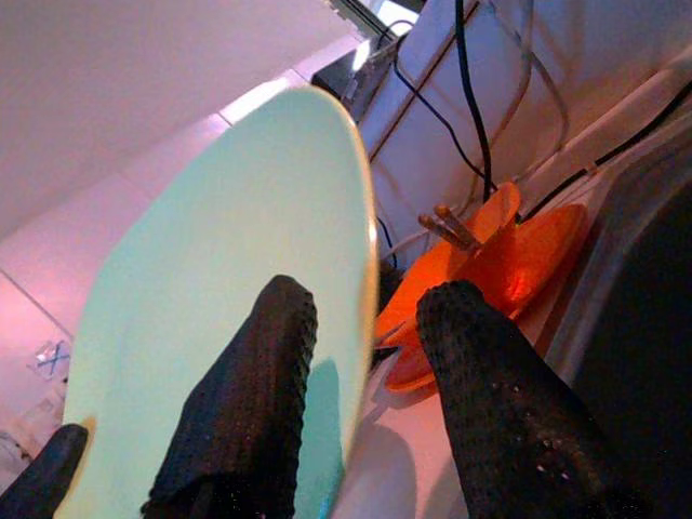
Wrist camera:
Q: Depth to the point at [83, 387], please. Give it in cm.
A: 23.9 centimeters
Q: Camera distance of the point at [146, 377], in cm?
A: 20.2 centimeters
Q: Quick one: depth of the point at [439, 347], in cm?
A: 9.0 centimeters
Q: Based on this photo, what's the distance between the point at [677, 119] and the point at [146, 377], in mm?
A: 426 millimeters
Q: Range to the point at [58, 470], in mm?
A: 209 millimeters
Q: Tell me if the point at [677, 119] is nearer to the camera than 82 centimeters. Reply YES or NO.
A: YES
